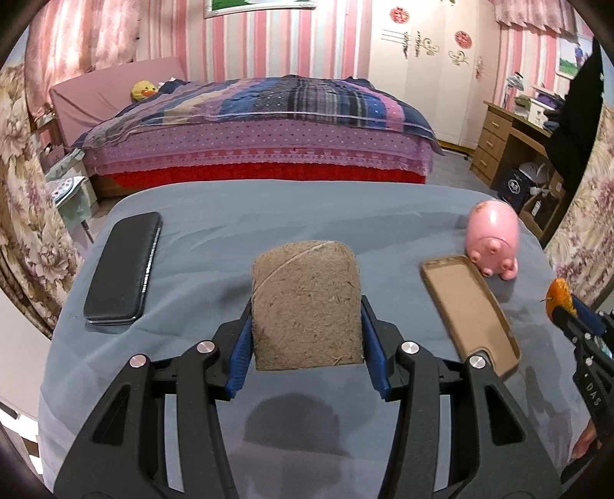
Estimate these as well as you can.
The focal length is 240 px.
dist the purple patchwork quilt at pixel 261,115 to the empty tan phone case at pixel 470,311 (cm) = 101
dist the grey cloth-covered table at pixel 215,227 to the tipped pink pig-shaped mug at pixel 493,238 (cm) = 31
dist the black phone at pixel 122,269 to pixel 415,208 (cm) = 36
